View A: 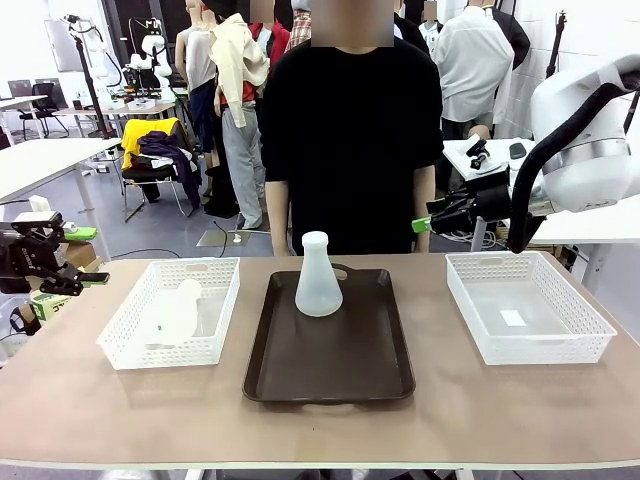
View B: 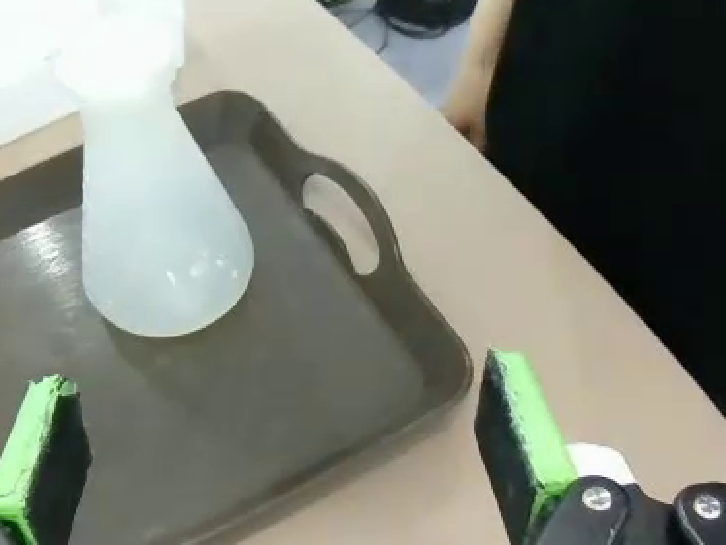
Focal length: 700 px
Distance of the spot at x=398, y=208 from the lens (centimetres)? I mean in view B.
46.9

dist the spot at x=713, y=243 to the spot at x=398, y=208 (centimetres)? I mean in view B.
21.1

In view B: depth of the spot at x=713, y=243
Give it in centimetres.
41.7

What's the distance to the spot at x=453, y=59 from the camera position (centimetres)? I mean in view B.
194.7

